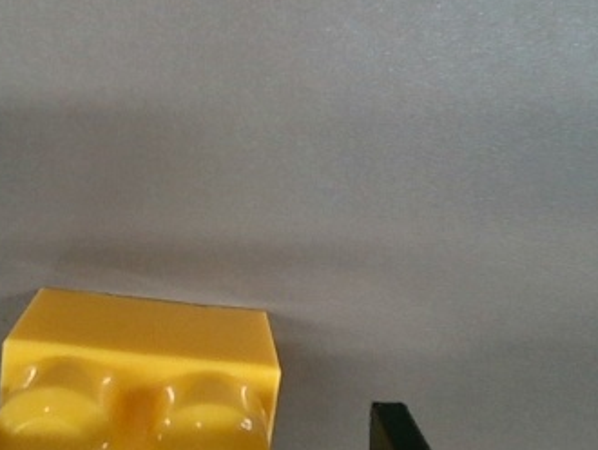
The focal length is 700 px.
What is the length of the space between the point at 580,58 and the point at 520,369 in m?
0.088

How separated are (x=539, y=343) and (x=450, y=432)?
3.6cm

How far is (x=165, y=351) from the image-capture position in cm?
16.4

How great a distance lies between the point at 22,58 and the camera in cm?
17.0

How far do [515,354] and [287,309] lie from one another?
0.067m

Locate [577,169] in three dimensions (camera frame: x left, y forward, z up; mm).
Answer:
(-75, 202, 16)

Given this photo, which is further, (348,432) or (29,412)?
(348,432)

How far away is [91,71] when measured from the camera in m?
0.174

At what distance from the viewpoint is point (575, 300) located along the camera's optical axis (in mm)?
210

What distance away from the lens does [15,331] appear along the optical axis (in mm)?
157

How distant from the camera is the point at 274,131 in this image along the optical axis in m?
0.185

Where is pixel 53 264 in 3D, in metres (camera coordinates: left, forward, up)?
(0.066, 0.184, -0.011)

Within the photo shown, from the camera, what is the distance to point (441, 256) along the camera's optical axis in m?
0.201

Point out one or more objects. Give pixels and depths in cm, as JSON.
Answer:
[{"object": "block", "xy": [142, 409], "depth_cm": 15.9}]

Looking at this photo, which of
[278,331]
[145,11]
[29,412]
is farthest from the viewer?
[278,331]

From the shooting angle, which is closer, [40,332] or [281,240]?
[40,332]

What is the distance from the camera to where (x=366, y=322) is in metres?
0.202

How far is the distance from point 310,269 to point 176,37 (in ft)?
0.236
